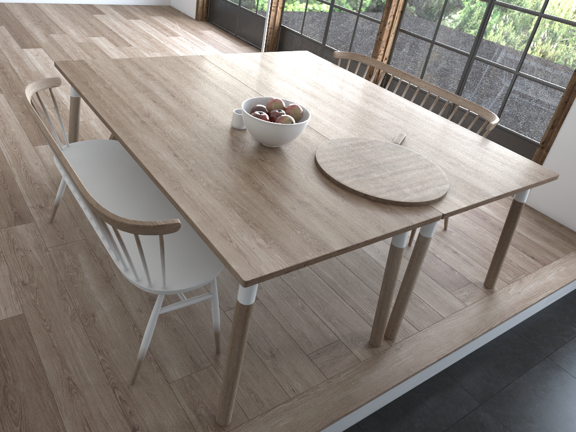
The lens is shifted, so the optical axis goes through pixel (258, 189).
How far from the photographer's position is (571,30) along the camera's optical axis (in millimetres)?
3452

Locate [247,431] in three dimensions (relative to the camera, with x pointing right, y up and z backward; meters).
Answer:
(-0.04, -0.91, -1.86)

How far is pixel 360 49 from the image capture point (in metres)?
5.07

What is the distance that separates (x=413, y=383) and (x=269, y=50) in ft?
15.5

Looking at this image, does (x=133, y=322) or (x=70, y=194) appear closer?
(x=133, y=322)

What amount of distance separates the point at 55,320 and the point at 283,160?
1219 millimetres

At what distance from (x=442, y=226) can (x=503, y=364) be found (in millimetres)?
1023

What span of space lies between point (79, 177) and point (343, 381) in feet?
4.97

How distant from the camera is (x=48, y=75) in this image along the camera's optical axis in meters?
4.66

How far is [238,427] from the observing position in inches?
73.7

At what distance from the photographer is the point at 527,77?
3746mm

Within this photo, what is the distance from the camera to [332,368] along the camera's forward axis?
2.18 m

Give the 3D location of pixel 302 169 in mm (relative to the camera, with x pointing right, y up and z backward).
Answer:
(185, 84, -2115)

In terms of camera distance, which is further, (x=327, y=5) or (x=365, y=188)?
(x=327, y=5)

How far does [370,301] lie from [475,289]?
668mm

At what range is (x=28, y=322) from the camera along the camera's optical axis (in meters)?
2.15

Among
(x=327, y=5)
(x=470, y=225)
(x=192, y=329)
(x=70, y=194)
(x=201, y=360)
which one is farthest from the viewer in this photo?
(x=327, y=5)

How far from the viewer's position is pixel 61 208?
290 cm

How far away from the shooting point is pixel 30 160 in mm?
3311

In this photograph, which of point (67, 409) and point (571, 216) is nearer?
point (67, 409)

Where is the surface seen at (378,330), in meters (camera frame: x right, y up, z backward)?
(0.55, -0.64, -2.27)

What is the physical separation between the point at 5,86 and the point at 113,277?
2692 mm

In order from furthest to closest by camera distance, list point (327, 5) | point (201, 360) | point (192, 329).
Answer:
point (327, 5) → point (192, 329) → point (201, 360)
